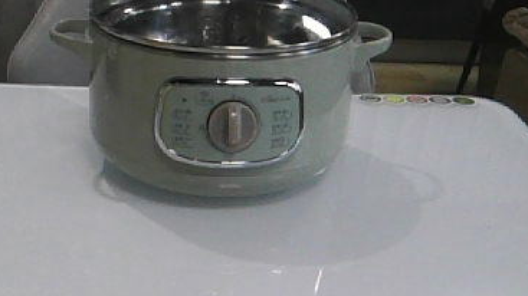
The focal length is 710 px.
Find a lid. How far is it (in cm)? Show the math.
Location: (276, 16)
Endpoints: (94, 21), (356, 15)
Size in the image = √((356 − 94)² + (21 − 15)²) = 262 px
Physical size ≈ 22.8 cm
Depth = focal length × physical size ÷ size in the image = 710 × 22.8 ÷ 262 = 61.8 cm
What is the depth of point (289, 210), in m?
0.621
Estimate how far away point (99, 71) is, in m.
0.602
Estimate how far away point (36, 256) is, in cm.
54.8
